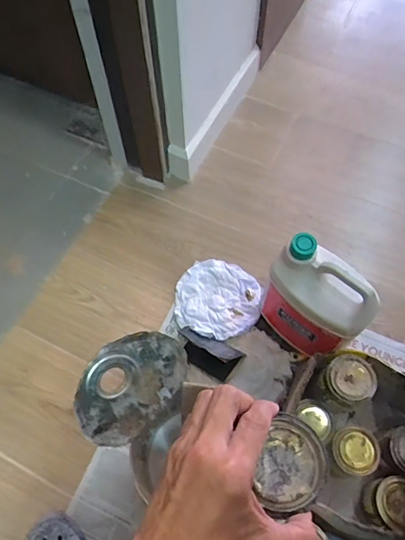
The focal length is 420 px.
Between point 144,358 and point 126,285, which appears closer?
point 144,358

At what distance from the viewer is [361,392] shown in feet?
2.019

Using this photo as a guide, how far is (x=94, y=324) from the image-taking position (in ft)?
2.763

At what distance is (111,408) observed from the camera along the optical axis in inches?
20.19

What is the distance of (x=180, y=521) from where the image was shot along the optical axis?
0.261 meters

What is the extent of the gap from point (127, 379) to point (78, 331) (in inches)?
13.82

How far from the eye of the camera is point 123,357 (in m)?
0.506

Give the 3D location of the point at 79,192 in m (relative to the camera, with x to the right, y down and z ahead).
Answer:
(-0.299, -0.187, 1.014)

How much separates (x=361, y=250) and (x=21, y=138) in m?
0.887

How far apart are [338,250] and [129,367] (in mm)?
621

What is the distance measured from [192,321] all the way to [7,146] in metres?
0.672

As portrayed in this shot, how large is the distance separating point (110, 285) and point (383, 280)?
595mm

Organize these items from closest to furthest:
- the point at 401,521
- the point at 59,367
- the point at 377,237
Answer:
the point at 401,521, the point at 59,367, the point at 377,237

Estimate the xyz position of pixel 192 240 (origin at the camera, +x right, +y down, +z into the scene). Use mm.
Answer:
(-22, -67, 950)

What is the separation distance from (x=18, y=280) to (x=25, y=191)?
0.774ft

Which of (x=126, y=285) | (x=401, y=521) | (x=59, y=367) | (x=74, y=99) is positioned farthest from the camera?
(x=74, y=99)

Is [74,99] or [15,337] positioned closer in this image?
[15,337]

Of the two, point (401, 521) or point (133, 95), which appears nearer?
point (401, 521)

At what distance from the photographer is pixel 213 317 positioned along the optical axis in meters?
0.825

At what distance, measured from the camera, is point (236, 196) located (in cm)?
101.3

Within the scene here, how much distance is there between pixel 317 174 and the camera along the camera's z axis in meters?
1.036

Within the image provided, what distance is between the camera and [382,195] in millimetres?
1155

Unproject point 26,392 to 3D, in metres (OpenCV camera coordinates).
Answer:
(-0.331, 0.230, 0.787)
